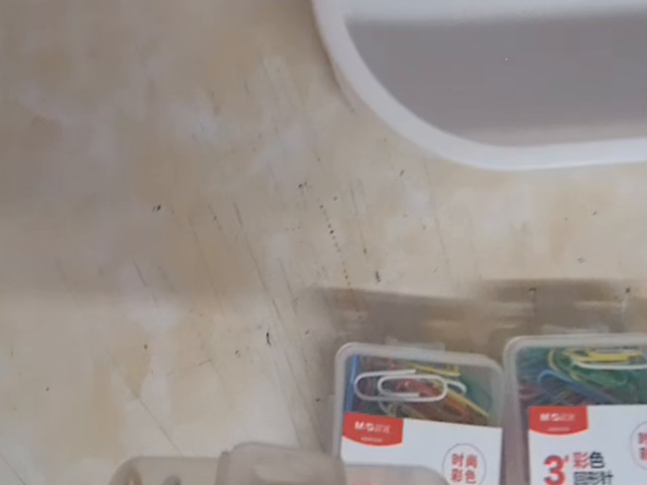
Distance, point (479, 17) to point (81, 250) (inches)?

6.0

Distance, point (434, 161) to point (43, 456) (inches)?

6.1

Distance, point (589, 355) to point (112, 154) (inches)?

6.3

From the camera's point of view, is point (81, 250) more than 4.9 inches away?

yep

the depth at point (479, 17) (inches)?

9.0

